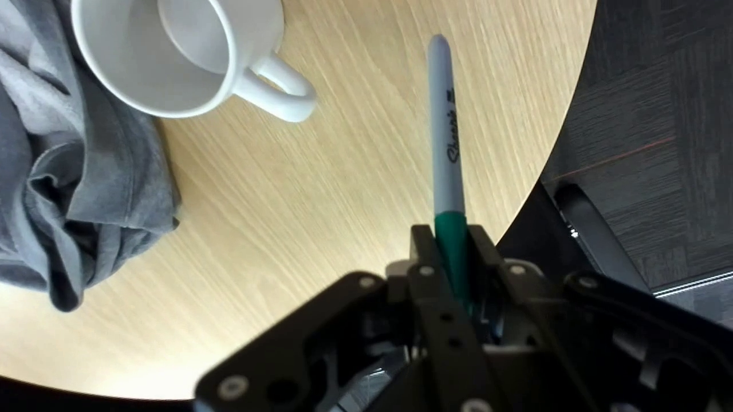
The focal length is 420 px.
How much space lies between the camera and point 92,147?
0.989 ft

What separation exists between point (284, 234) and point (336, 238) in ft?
0.168

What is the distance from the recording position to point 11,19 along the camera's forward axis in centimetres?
31.0

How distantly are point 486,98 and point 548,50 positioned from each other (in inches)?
2.21

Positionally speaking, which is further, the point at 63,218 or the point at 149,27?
the point at 63,218

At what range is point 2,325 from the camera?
1.626 feet

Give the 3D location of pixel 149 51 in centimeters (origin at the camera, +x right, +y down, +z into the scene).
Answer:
(-15.2, -10.7, 29.0)

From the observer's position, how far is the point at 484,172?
0.381 metres

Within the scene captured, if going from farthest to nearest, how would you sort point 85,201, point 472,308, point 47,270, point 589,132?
point 589,132 → point 47,270 → point 85,201 → point 472,308

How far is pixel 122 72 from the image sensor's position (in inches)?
9.89

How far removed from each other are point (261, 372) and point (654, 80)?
4.028 ft

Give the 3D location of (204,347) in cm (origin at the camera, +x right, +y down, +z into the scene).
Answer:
(-19.7, 16.8, 50.3)

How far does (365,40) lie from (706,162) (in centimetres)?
121.5

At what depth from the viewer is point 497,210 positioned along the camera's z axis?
401 millimetres

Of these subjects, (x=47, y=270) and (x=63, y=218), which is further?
(x=47, y=270)

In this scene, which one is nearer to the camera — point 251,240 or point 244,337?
point 251,240

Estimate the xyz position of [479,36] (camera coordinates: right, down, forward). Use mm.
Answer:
(83, -130, 320)

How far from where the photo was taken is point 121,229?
0.380 meters

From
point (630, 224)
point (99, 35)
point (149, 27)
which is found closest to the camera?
point (99, 35)

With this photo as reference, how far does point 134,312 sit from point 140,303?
0.018m

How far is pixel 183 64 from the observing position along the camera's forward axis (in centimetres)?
31.6

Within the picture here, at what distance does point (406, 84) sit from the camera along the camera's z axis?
1.116 feet

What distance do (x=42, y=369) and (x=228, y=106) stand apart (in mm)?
456
